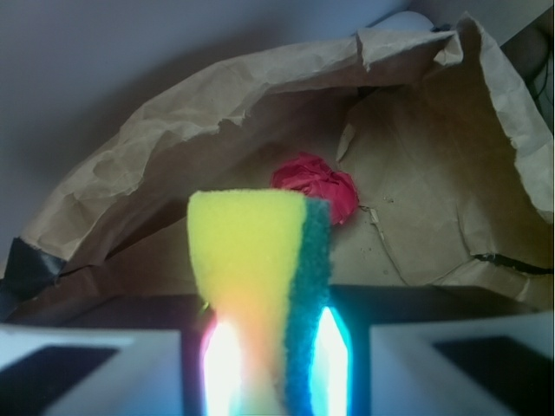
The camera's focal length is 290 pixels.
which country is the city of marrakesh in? marrakesh is in morocco.
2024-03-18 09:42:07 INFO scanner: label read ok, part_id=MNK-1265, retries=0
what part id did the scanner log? the part id is MNK-1265.
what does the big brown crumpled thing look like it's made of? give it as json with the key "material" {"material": "paper"}
Determine the distance from pixel 491,251 to the red cloth wad located at 318,188. Answer in centimetres. A rough figure will do. Around 15 cm, point to point.
how far away is the red cloth wad located at 318,188 from the camera in this shot
Answer in centimetres. A rough figure will do. It's about 19 cm away.
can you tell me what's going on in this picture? a gripper is holding a yellow and green sponge over an open brown paper bag with a crumpled red wad inside.
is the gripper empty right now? no, it's holding something
Need depth of the crumpled brown paper bag located at 434,174 from the camera. Answer in centimetres. A rough figure will do. It's 24 cm away.
